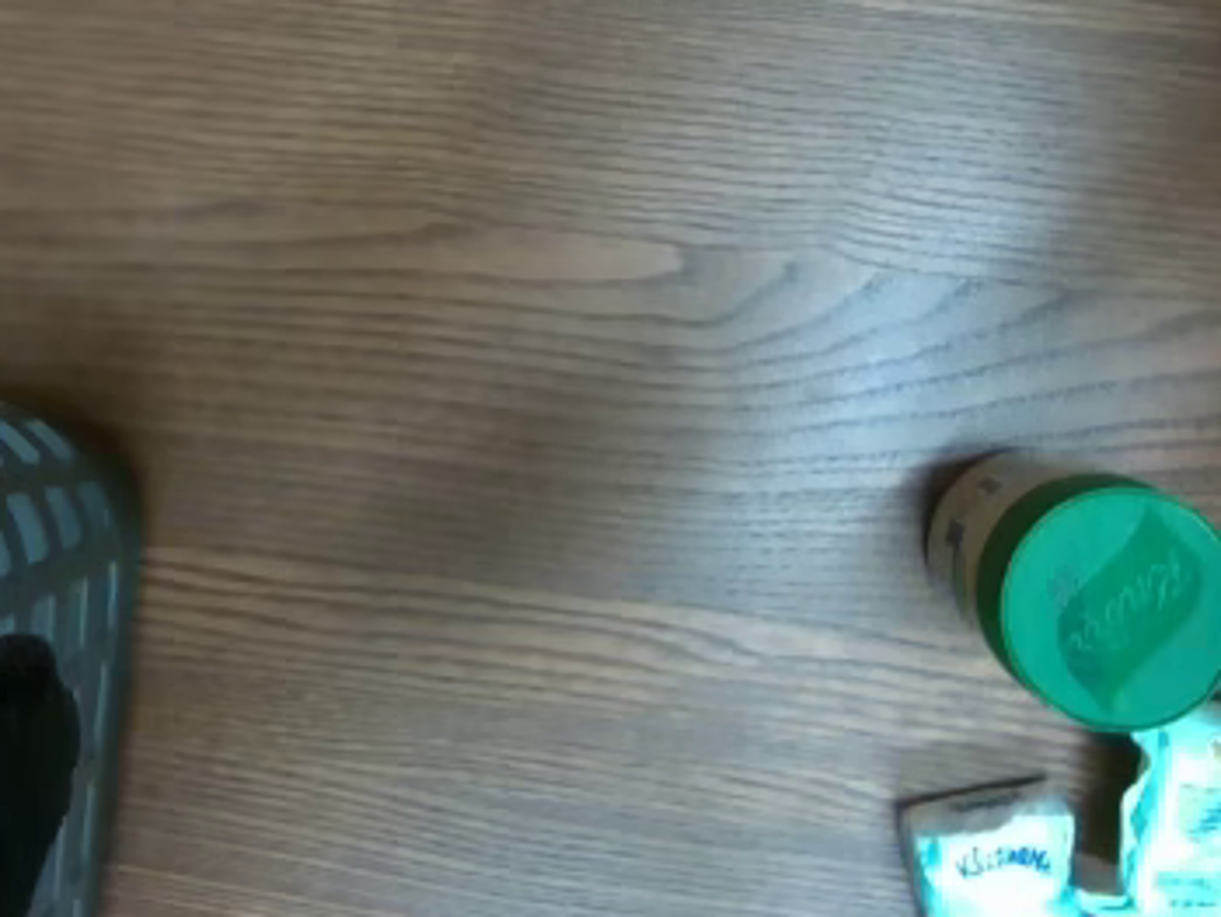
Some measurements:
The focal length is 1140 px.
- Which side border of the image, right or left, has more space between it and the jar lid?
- left
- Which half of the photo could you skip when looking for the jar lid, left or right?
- left
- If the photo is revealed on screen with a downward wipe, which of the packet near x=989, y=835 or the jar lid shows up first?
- the jar lid
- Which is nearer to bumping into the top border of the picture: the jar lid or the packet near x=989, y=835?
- the jar lid
